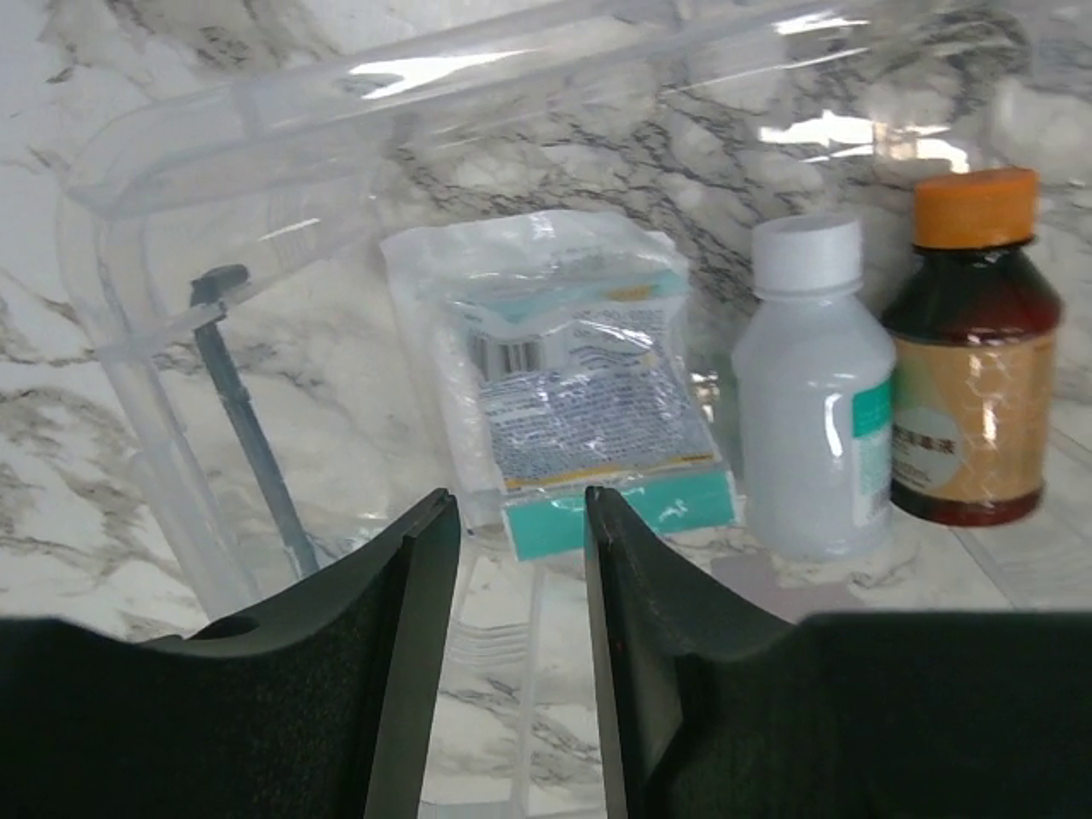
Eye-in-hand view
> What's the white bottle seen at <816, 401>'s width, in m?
0.042
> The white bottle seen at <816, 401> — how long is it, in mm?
102
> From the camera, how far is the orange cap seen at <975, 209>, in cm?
17.0
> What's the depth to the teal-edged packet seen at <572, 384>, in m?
0.202
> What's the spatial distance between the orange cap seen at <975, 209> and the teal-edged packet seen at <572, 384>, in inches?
4.6
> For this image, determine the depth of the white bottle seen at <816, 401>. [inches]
7.3
